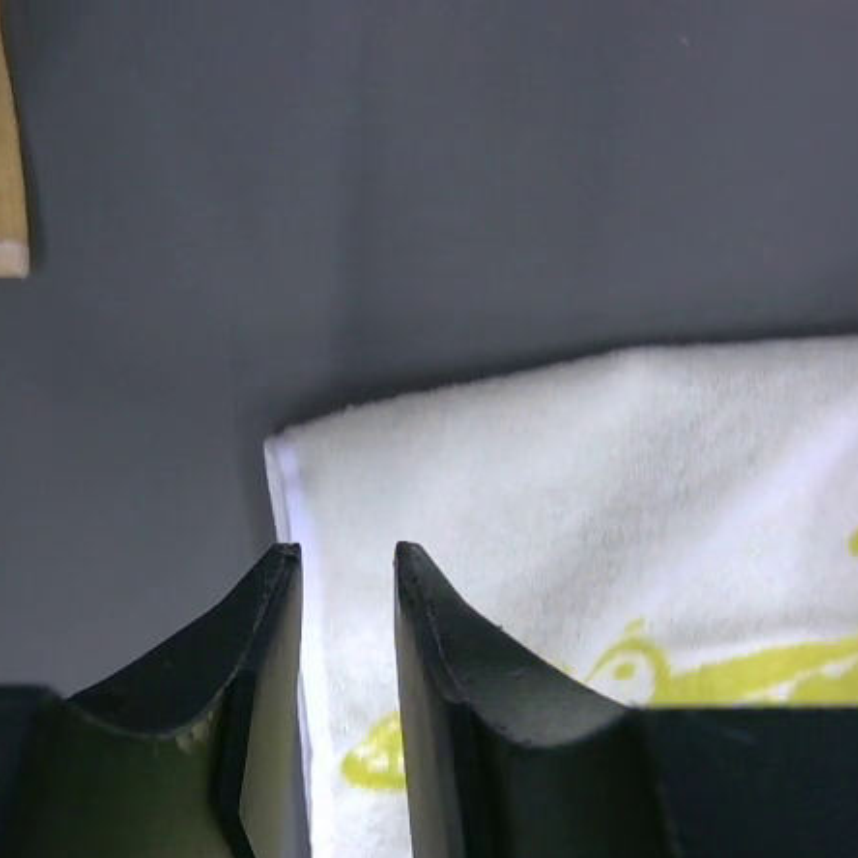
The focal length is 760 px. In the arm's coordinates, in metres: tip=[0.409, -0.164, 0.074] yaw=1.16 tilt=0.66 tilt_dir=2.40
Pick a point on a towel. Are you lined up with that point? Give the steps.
Towel: at (710, 526)
Going straight down, the gripper lands at: (303, 497)
Gap right in the image ≈ 0.120 m
Gap up in the image ≈ -0.018 m
Image right, in the arm's axes = (cos(yaw), sin(yaw)) = (cos(1.16), sin(1.16)) = (0.399, 0.917)
Image up, in the arm's axes = (-sin(yaw), cos(yaw)) = (-0.917, 0.399)
Move = gap right × image right + gap up × image up = 0.120 × (0.399, 0.917) + (-0.018) × (-0.917, 0.399) = (0.064, 0.103) m
Target = tip + move = (0.409, -0.164) + (0.064, 0.103) = (0.473, -0.061) m
Length of the move = √(0.064² + 0.103²) = 0.121 m
Lined up (within 0.02 m)? 0.121 ≥ 0.02, so no
